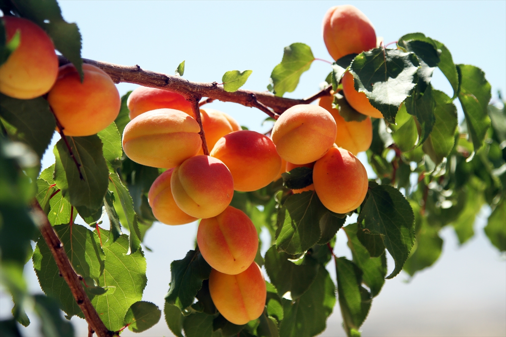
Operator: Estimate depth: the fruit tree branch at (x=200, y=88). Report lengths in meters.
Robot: It's roughly 0.411 meters from the lens.
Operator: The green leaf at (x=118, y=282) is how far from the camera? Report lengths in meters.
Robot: Close to 0.409 meters.
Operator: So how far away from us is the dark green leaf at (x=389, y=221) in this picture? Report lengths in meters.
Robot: 0.419 meters.
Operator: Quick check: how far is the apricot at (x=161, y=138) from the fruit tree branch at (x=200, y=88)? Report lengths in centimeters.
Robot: It comes to 5.8 centimeters.
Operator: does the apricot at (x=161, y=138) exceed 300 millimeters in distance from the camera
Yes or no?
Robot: yes
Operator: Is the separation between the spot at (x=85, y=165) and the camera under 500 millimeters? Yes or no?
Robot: yes
